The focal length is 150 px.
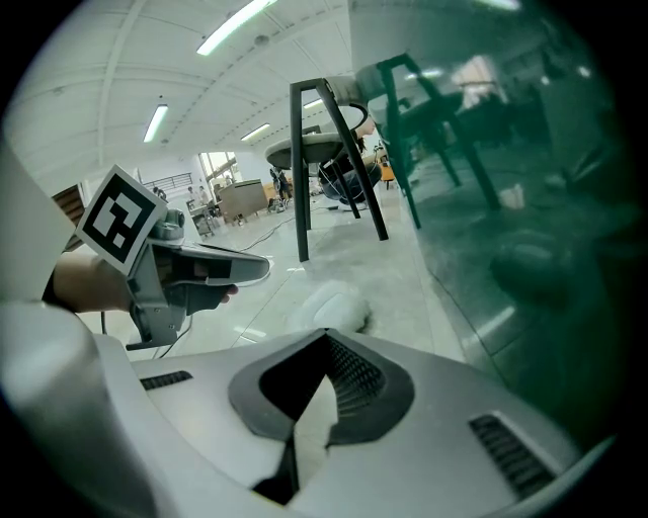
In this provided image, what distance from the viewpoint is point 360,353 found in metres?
0.07

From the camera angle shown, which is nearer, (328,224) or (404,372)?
(404,372)

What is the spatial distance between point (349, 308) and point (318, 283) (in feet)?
0.63

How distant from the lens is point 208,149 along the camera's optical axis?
351.2cm

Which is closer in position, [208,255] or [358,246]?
[208,255]

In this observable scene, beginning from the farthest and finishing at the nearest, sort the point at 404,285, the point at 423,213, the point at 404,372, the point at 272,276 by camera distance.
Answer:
the point at 272,276 → the point at 404,285 → the point at 423,213 → the point at 404,372

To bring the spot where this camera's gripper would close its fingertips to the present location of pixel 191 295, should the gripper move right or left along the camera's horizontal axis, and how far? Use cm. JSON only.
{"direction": "left", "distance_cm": 14.9}

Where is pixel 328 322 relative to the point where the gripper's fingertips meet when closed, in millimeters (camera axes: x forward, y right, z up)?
(132, 11, -55)

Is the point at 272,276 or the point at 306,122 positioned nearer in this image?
the point at 272,276

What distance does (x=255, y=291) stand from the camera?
470mm

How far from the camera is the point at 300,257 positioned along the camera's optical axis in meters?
0.58

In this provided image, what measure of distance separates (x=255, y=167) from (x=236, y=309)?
18.653 feet

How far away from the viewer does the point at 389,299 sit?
12.52 inches

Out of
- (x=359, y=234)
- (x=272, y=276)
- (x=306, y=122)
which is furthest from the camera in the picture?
(x=306, y=122)

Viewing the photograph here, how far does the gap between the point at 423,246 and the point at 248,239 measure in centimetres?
126.1

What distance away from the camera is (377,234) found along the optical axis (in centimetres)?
66.0

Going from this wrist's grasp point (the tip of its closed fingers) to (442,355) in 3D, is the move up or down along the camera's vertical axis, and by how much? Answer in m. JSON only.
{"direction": "down", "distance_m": 0.104}

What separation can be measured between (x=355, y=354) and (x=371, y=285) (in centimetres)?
31.7

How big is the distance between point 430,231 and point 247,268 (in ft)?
1.08

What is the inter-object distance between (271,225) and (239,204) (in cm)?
140.7

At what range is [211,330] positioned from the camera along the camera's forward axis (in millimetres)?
338

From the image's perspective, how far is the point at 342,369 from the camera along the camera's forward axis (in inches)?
3.24

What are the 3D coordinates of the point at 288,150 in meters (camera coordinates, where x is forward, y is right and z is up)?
(0.438, -0.124, 0.349)

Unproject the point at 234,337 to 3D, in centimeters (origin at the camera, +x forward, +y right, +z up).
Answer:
(30.9, -21.8, -19.4)

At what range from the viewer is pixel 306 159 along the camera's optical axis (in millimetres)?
610

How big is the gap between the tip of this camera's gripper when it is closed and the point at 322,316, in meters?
0.15

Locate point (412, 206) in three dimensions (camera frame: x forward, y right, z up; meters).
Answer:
(0.326, 0.205, 0.117)
